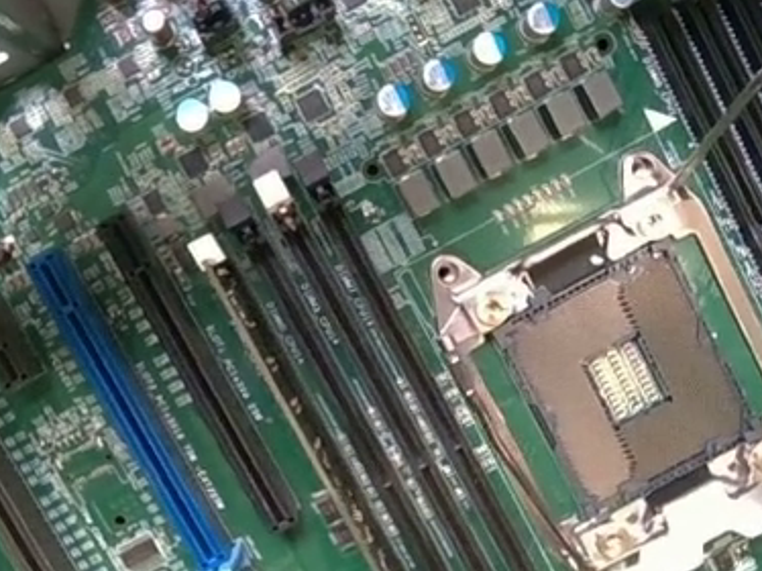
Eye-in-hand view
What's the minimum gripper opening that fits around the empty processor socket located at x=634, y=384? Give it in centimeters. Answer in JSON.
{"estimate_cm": 4.9}

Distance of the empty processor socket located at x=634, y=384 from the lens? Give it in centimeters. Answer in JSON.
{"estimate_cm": 21.2}

